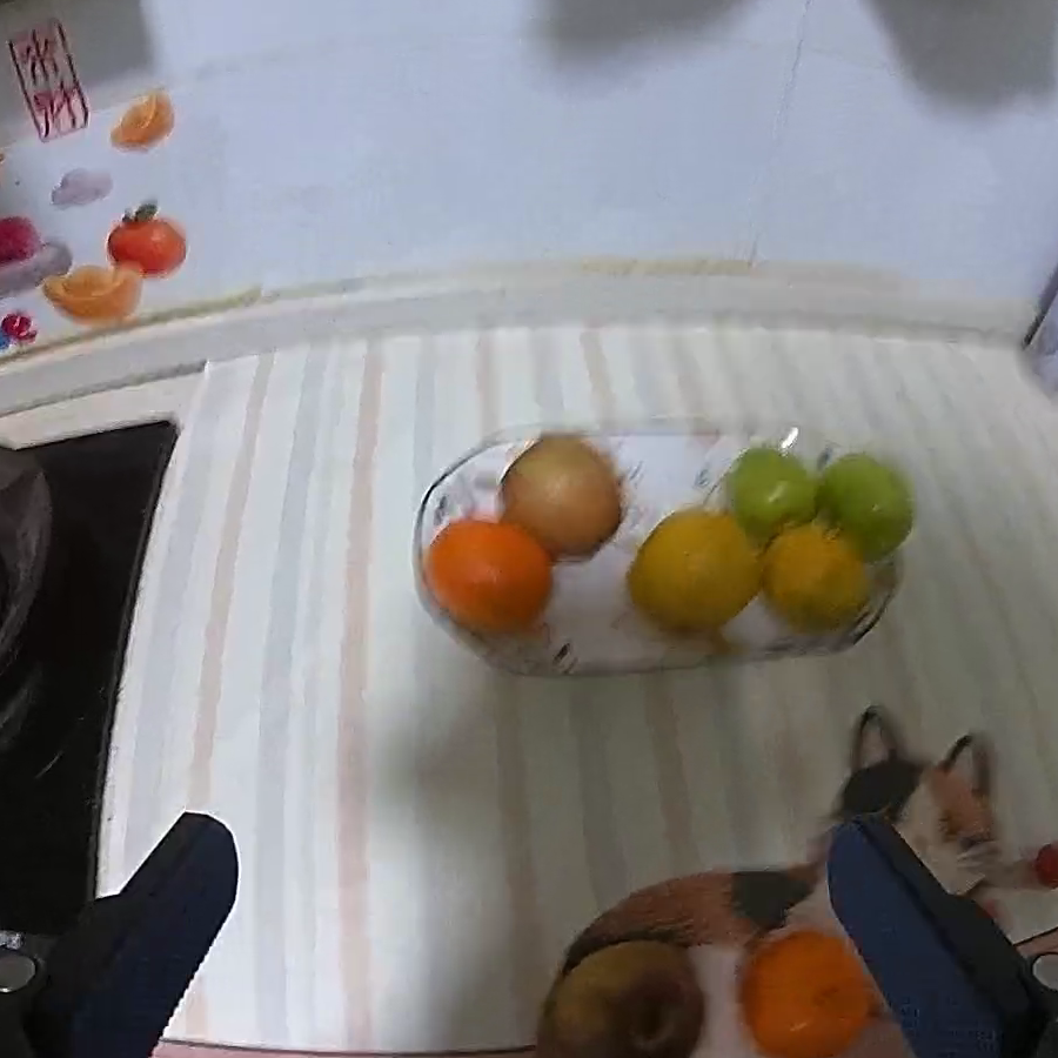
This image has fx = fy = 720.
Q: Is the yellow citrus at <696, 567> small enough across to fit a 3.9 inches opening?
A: yes
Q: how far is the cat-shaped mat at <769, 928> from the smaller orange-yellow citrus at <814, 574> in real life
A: about 7.1 inches
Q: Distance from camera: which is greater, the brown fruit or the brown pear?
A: the brown pear
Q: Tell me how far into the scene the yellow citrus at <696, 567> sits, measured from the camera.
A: about 13.7 inches
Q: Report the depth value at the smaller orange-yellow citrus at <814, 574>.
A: about 13.7 inches
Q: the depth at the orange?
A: about 13.5 inches
